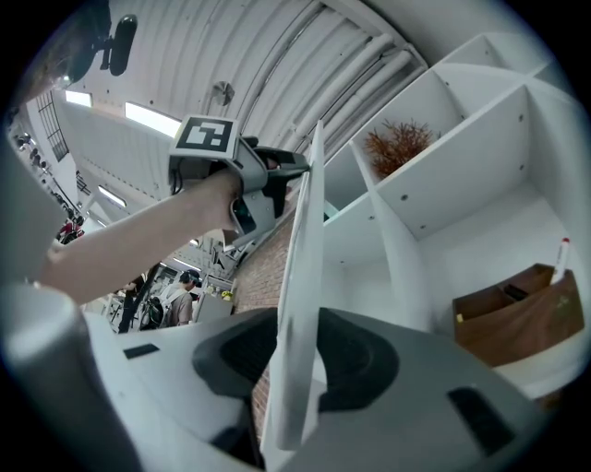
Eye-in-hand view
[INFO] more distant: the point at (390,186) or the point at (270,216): the point at (390,186)
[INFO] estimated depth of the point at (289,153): 7.1 inches
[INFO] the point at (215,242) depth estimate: 139.0 inches
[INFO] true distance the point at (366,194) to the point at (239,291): 103.5 inches
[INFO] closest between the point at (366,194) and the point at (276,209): the point at (276,209)
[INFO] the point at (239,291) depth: 92.4 inches
